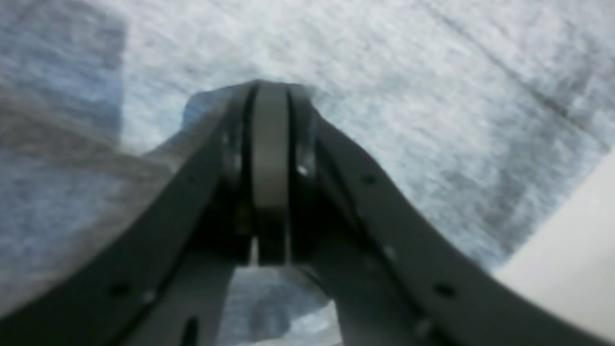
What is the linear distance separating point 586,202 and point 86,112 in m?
0.203

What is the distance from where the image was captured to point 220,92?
0.356 feet

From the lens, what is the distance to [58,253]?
0.343 feet

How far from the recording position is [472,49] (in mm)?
129

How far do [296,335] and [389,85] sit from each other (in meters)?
0.085

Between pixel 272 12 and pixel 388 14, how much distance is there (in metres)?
0.034

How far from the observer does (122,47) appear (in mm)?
96

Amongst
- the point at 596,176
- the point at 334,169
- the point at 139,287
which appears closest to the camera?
the point at 139,287

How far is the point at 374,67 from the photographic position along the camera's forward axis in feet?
0.397

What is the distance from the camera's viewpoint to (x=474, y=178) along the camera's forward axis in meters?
0.141

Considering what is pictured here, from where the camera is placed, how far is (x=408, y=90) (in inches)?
5.10

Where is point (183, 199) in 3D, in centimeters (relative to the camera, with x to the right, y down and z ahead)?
(-2.3, 0.5, 7.8)

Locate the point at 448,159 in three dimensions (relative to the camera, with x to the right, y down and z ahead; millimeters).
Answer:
(47, -5, 140)

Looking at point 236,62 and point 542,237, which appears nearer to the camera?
point 236,62

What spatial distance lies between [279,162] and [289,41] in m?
0.038

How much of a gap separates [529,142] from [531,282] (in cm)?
9.1

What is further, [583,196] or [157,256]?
[583,196]

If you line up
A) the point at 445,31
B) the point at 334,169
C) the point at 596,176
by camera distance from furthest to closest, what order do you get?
the point at 596,176 → the point at 445,31 → the point at 334,169

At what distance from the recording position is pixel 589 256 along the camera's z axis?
213 mm

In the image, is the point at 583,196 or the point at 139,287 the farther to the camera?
the point at 583,196

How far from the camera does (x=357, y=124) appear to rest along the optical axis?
12.8cm

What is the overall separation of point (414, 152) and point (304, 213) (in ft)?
0.198

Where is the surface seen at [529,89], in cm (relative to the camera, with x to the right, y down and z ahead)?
(7.1, -2.7, 13.3)
